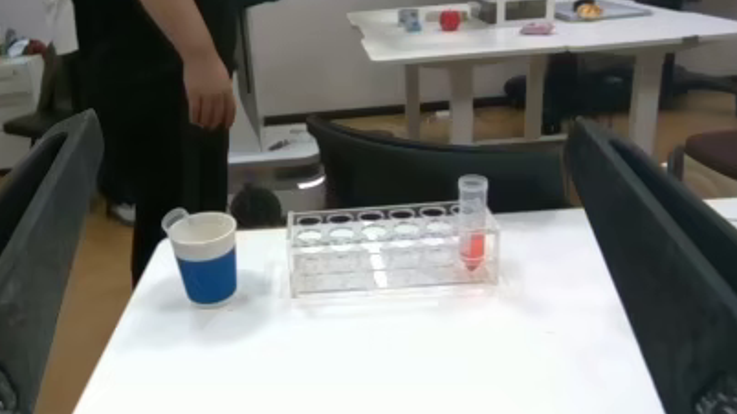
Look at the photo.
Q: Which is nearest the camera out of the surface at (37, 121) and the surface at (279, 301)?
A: the surface at (279, 301)
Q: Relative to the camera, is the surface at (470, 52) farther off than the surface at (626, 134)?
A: no
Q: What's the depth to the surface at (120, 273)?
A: 2.07 metres
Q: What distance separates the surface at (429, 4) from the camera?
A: 3.34 metres
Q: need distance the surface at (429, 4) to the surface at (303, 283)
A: 2.95 metres
